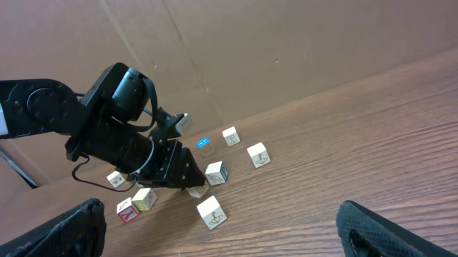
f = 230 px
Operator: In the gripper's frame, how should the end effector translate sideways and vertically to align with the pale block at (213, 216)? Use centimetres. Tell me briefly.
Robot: Move the gripper 2.0cm to the left and 18.4cm down.
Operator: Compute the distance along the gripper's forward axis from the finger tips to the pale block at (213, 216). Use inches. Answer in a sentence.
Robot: The fingertips would draw even with the pale block at (213, 216) after a forward move of 7.0in.
